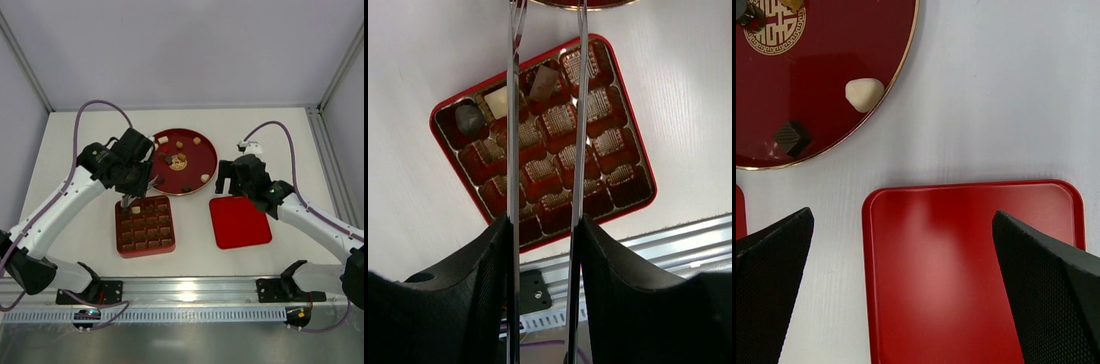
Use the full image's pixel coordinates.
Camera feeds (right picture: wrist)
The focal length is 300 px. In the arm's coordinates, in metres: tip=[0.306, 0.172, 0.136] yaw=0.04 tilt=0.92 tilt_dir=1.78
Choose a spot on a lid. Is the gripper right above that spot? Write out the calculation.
Lid: at (965, 265)
Where the gripper would land: (932, 205)
Gap right in the picture ≈ 0.029 m
Gap up in the picture ≈ -0.053 m
Picture right, in the arm's axes = (cos(yaw), sin(yaw)) = (cos(0.04), sin(0.04)) = (0.999, 0.040)
Picture up, in the arm's axes = (-sin(yaw), cos(yaw)) = (-0.040, 0.999)
Move = gap right × picture right + gap up × picture up = 0.029 × (0.999, 0.040) + (-0.053) × (-0.040, 0.999) = (0.031, -0.052) m
Goal = tip + move = (0.306, 0.172) + (0.031, -0.052) = (0.337, 0.120) m
Distance to move = √(0.031² + (-0.052)²) = 0.061 m
Lined up (within 0.02 m)? 0.061 ≥ 0.02, so no
